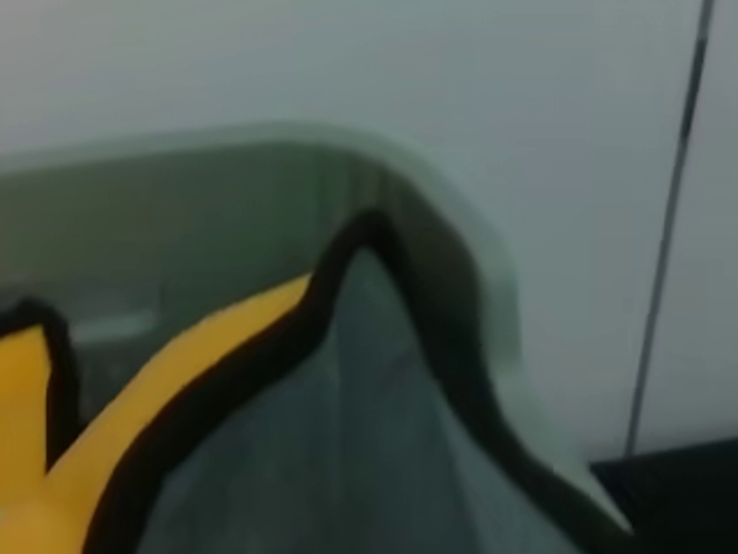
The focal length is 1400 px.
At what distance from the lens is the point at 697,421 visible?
598 mm

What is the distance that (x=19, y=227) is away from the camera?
0.380 meters

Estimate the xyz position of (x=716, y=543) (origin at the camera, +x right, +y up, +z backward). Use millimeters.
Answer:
(129, -100, -545)

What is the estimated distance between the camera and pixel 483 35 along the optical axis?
1.450ft

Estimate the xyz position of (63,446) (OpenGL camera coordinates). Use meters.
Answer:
(-0.079, -0.044, -0.364)

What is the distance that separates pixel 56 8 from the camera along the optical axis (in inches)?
15.51

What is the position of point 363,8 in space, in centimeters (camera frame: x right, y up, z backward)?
(-0.2, 8.2, -42.3)

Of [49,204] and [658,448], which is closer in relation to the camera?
[49,204]

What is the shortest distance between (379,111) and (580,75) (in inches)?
2.69

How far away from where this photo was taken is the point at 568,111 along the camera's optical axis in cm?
47.2

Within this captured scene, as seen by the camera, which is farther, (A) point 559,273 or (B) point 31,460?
(A) point 559,273

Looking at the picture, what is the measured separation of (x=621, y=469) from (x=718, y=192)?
0.406 feet

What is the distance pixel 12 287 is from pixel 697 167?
0.814 feet

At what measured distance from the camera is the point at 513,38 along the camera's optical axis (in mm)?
446

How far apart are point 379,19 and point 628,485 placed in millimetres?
234

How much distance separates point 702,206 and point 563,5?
0.368 feet

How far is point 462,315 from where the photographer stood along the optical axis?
0.350 m

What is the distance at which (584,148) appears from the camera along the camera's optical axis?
485 mm

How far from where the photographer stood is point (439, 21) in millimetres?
434

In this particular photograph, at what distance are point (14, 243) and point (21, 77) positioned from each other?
5.4cm
